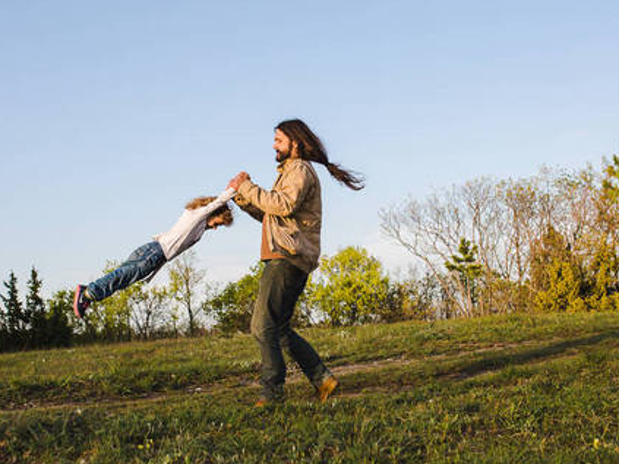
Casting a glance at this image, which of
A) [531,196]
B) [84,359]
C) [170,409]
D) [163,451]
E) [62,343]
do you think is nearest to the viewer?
[163,451]

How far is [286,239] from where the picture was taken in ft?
20.0

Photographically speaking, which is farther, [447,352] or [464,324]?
[464,324]

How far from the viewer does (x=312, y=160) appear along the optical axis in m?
6.54

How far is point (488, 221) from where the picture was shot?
3505 cm

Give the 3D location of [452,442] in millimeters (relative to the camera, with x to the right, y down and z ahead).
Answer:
(1006, 1483, 4233)

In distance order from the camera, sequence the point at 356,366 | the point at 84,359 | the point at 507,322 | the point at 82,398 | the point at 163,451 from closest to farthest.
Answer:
the point at 163,451 < the point at 82,398 < the point at 356,366 < the point at 84,359 < the point at 507,322

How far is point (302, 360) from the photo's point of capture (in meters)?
6.36

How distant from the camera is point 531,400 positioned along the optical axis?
5315 mm

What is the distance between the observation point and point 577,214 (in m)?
32.4

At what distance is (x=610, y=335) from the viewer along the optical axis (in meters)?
11.3

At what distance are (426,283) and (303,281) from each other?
1052 inches

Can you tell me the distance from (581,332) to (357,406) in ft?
27.8

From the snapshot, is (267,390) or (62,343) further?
(62,343)

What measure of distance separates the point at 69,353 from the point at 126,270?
330 inches

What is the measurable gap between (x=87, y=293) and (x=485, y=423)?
446 cm

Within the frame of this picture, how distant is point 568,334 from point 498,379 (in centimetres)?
624

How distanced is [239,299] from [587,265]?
15.6 meters

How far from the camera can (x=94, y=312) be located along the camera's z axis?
2891cm

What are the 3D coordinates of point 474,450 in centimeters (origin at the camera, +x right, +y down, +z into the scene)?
(111, 147, 405)

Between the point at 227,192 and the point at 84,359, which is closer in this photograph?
the point at 227,192

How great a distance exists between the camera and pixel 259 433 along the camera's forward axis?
4591 mm

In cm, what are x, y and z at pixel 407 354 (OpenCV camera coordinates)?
(172, 216, 1060)
